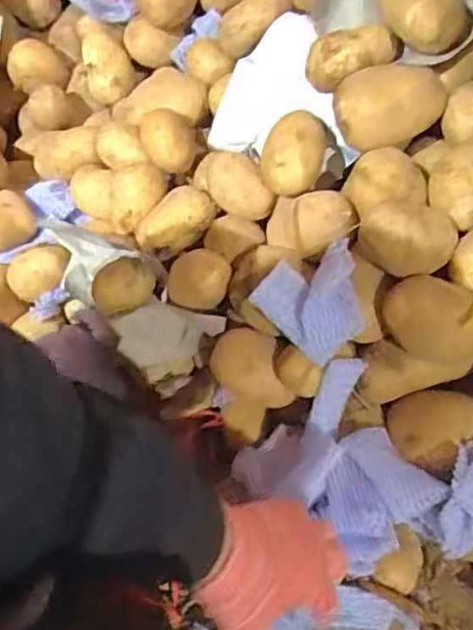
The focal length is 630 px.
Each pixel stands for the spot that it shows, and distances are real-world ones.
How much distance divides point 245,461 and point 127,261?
0.240 meters

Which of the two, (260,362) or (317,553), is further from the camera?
(260,362)

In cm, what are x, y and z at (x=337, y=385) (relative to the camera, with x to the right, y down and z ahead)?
(9.5, 6.7, 59.5)

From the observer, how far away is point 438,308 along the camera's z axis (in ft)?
1.809

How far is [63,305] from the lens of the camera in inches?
28.24

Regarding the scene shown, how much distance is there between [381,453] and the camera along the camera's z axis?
59.5 cm

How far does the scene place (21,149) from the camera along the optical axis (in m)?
0.845

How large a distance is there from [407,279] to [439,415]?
13.8cm

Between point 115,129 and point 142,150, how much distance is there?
0.158 ft

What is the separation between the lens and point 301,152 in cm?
61.2

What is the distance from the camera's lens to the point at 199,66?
2.519 ft

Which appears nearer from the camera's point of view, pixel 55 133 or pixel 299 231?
pixel 299 231

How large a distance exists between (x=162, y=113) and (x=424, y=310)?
37.7 cm

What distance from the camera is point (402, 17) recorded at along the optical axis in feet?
1.993

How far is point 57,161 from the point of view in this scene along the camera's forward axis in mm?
806

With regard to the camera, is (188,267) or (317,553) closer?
(317,553)

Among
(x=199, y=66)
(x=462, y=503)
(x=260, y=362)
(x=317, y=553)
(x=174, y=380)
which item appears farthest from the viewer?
(x=199, y=66)

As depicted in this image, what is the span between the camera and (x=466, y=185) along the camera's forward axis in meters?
0.587

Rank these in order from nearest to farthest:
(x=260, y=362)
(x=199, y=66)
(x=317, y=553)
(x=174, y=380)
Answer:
(x=317, y=553)
(x=260, y=362)
(x=174, y=380)
(x=199, y=66)

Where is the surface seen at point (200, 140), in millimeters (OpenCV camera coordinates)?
(-41, -200, 744)

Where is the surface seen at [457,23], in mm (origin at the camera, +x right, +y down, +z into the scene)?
(202, -266, 600)

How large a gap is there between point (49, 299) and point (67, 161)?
0.652 ft

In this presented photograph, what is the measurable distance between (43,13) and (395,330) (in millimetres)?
643
